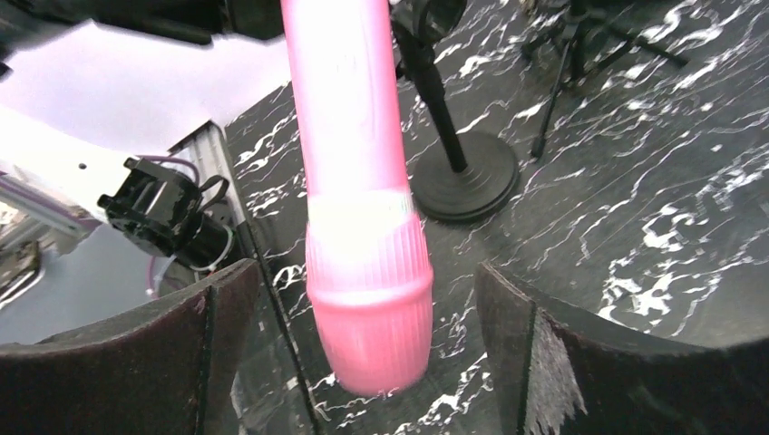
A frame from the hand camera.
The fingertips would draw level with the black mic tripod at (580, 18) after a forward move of 275 millimeters.
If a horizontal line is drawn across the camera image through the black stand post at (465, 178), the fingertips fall below it.
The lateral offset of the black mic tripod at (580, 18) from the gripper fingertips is 185 millimeters right.
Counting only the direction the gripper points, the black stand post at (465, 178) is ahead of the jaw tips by 200 millimeters.
